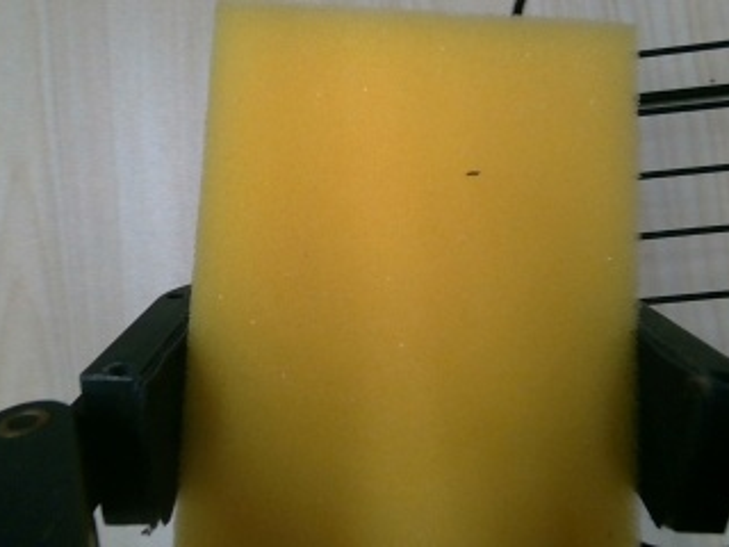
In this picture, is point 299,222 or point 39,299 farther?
point 39,299

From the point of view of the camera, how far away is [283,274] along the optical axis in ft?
0.213

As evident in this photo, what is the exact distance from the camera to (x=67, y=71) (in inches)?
7.09

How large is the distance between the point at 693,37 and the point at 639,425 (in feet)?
0.563

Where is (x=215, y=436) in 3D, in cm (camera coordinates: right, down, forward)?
(-2.0, 2.2, 6.4)

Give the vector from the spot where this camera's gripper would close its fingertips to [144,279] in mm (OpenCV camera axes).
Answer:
(-82, -4, 59)

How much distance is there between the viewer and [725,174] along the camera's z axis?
175 mm

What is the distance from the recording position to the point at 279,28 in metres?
0.067

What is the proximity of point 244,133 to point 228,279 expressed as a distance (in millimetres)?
20

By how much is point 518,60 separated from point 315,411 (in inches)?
2.16

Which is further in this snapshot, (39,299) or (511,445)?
(39,299)

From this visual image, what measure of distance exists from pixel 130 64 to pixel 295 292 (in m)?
0.161

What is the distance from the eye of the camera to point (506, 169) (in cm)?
6.7

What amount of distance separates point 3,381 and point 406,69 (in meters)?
0.179

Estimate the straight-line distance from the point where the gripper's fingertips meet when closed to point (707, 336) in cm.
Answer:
12.5

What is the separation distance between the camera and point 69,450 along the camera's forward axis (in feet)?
0.168

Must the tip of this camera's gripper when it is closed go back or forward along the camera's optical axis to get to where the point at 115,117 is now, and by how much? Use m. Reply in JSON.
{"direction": "forward", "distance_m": 0.065}

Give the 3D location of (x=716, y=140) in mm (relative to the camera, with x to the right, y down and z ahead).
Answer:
(122, -46, 176)

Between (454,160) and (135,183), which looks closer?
(454,160)

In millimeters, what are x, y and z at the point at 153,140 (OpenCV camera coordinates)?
(-77, -49, 177)

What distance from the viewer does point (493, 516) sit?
0.064 m

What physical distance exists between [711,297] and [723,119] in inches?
2.46

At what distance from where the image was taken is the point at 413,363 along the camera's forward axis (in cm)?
6.4

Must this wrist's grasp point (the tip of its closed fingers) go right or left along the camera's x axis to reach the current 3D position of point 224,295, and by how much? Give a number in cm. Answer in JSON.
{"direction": "left", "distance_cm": 2.3}

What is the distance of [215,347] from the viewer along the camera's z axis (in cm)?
6.5
